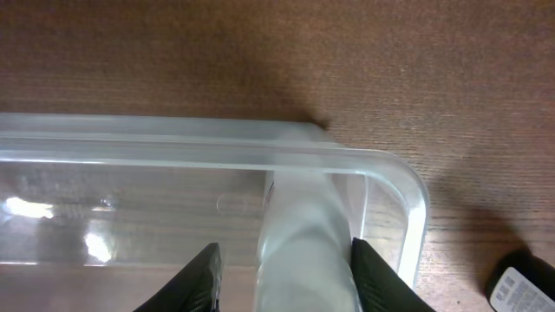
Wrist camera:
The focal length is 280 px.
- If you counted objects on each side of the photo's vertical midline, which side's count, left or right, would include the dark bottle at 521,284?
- right
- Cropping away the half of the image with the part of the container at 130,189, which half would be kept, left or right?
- right
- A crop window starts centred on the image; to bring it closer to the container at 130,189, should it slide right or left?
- left
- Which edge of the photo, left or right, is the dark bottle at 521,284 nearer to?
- right
